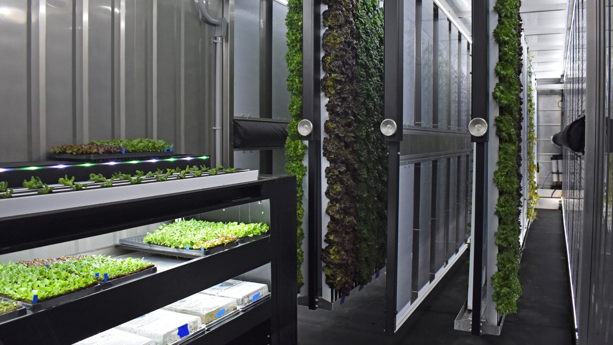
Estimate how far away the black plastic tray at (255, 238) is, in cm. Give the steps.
Edge pixels: (237, 241), (269, 234)
True size ≈ 20.9 cm
Apparent size = √((269 - 237)² + (241 - 234)²) = 33 px
Focal length ≈ 480 px
Depth = focal length · true size / apparent size = 480 · 20.9 / 33 = 304.0 cm
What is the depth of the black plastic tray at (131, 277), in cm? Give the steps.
Edge pixels: (100, 285), (157, 270)
True size ≈ 26.3 cm
Apparent size = √((157 - 100)² + (285 - 270)²) = 59 px
Depth = focal length · true size / apparent size = 480 · 26.3 / 59 = 214.0 cm
